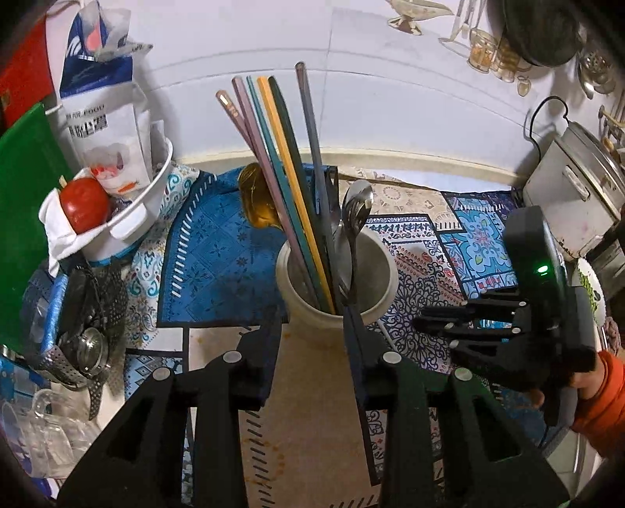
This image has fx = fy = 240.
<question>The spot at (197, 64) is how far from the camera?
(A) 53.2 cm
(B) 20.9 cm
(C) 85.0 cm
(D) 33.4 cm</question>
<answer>B</answer>
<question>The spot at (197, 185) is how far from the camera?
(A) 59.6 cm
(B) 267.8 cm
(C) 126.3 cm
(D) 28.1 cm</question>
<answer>D</answer>
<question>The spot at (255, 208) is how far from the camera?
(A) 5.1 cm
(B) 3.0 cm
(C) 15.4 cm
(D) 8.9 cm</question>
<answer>C</answer>
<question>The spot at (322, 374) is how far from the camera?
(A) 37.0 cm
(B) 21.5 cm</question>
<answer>B</answer>
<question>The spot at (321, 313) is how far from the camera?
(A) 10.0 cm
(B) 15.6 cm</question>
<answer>B</answer>
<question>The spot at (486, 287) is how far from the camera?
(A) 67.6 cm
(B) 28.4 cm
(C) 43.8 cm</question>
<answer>B</answer>
